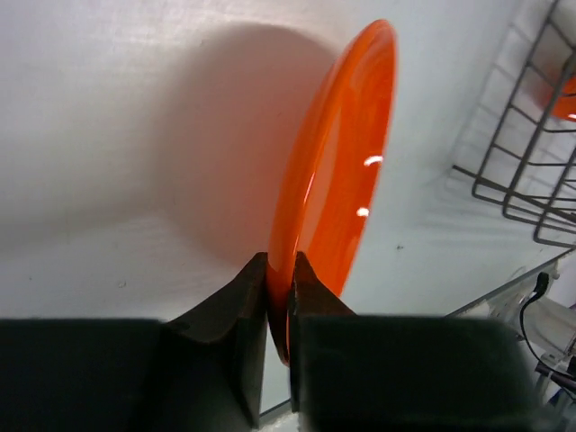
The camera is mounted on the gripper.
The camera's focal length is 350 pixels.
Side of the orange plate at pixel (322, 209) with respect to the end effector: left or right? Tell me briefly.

The answer is right.

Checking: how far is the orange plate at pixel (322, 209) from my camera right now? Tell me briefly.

I'd say 8.0 inches.

